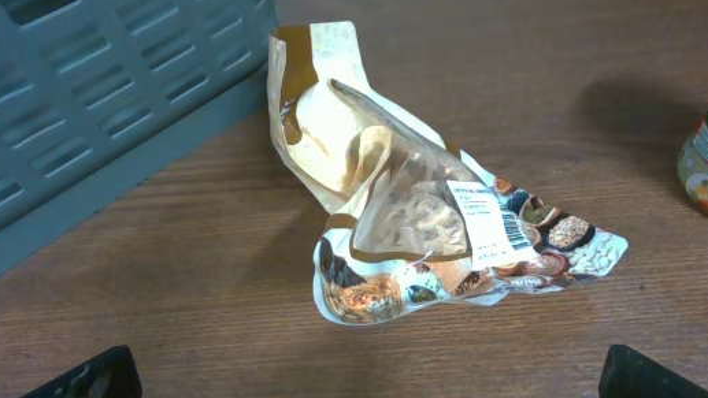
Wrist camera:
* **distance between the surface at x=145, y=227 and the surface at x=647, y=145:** 0.29 m
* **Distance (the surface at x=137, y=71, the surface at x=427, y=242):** 0.17 m
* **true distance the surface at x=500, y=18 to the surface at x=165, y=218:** 0.28 m
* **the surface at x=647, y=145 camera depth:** 0.25 m
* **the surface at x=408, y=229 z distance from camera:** 0.17 m
